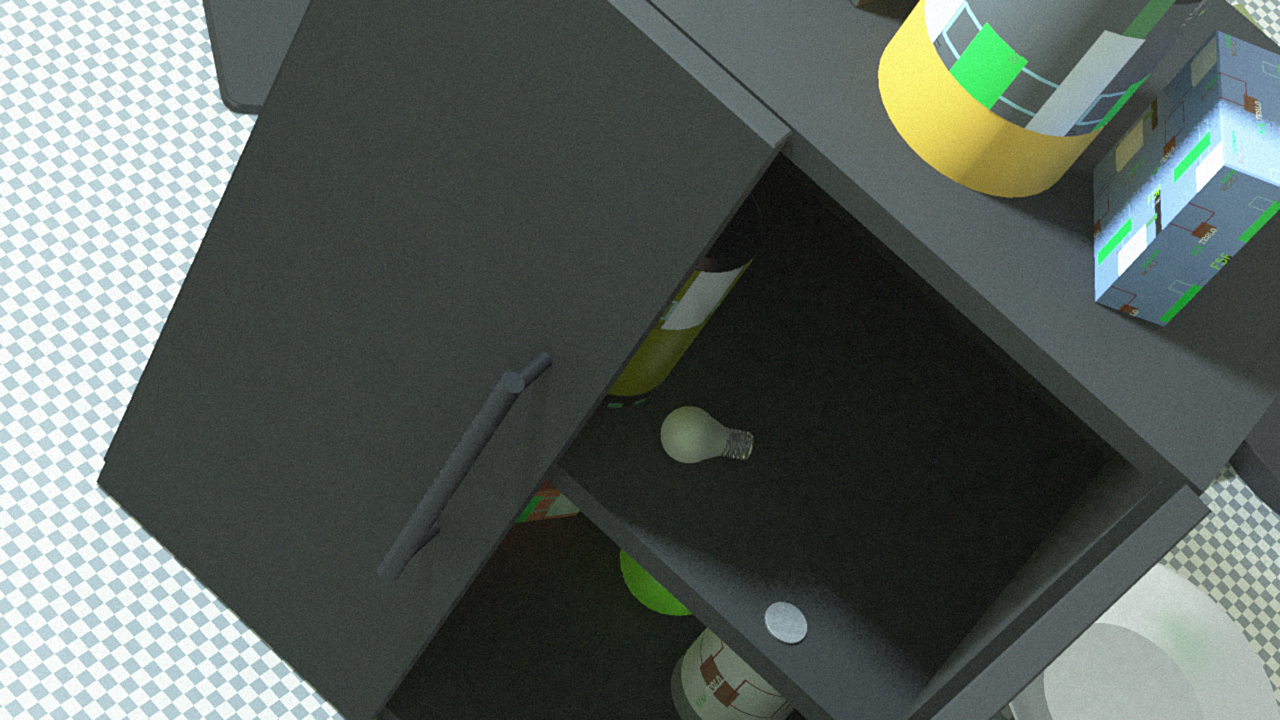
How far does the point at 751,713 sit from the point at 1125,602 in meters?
0.333

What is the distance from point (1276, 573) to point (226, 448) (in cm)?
75.9

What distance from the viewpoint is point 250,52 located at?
159.5 centimetres

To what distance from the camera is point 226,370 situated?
1.266 m

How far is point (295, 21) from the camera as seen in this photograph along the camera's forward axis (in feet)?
5.329

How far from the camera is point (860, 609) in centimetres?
120.5

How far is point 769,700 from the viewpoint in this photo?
1.396 meters

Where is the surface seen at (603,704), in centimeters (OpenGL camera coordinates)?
(-2.0, -19.1, -142.7)

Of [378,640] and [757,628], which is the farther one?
[378,640]

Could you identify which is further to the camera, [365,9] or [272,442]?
[272,442]

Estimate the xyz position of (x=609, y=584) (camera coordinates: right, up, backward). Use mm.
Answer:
(-17, -129, -1474)

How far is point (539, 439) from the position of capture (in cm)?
115.6

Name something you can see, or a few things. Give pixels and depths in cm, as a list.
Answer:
- coin [785,623]: 118.1 cm

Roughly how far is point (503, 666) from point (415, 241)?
35.9 centimetres

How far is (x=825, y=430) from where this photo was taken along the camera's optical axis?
49.53 inches

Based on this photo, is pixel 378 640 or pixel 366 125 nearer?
pixel 366 125

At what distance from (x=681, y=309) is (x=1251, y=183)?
29.1 centimetres

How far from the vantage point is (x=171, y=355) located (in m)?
1.287
